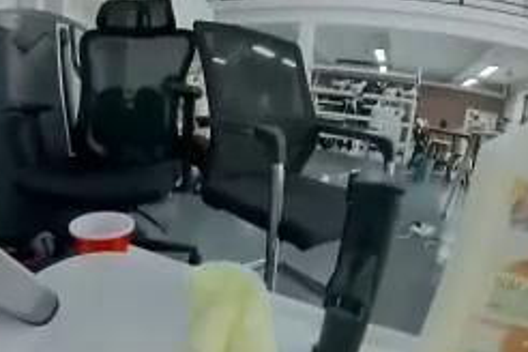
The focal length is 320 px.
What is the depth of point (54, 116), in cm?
115.8
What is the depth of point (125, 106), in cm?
129.0
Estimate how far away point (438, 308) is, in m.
0.222
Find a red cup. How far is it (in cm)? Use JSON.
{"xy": [99, 232], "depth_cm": 36.2}
